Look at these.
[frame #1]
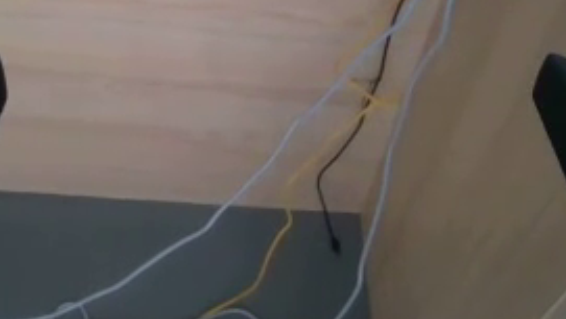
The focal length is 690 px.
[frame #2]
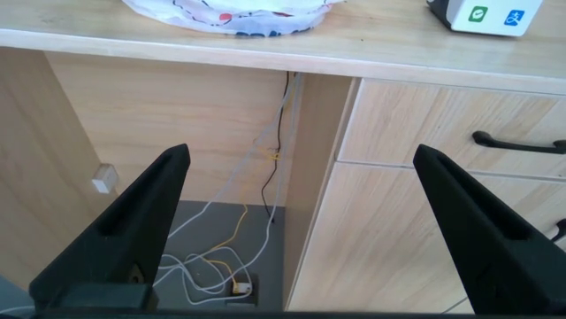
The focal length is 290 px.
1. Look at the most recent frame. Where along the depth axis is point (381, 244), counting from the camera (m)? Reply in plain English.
That's 0.575m.
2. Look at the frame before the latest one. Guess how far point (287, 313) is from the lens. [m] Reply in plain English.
1.220m or so.
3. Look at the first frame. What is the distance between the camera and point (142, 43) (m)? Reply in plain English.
Looks like 1.016m.
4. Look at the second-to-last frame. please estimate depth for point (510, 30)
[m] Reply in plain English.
I'd say 0.762m.
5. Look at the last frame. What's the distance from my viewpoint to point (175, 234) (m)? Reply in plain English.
Roughly 1.205m.
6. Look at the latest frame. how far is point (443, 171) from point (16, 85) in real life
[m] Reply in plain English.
About 1.025m apart.
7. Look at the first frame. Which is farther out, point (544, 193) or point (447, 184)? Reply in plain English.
Probably point (447, 184).
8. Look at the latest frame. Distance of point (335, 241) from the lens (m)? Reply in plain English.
Depth: 0.573m.
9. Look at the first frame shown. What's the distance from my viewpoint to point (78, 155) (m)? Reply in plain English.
Estimated at 1.213m.
